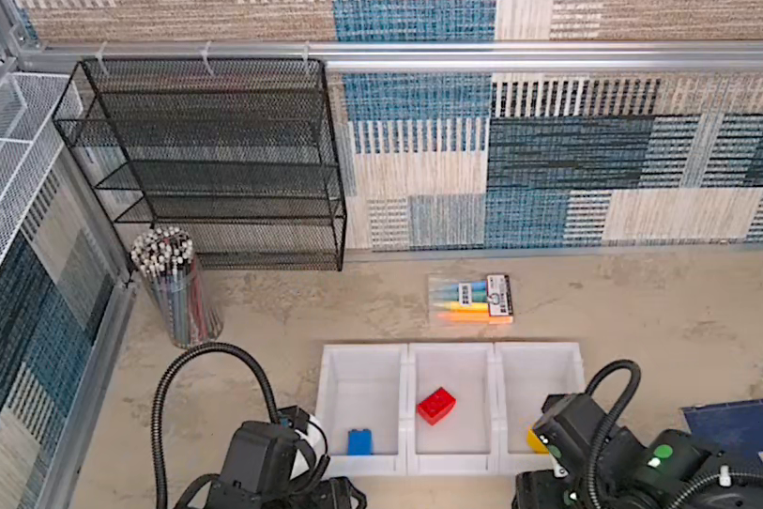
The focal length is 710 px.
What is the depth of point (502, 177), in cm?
115.7
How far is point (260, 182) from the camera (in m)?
1.16
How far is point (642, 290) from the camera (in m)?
1.19
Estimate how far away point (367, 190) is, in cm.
116.4
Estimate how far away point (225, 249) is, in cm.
124.4
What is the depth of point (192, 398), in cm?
105.5
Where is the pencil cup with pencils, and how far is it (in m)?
(168, 261), 0.977 m
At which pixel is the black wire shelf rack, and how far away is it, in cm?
(236, 158), 111.2 cm
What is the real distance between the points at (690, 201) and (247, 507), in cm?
90.3
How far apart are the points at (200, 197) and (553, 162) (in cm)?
57.5
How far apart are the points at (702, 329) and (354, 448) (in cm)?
57.9
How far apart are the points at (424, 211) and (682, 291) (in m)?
0.45
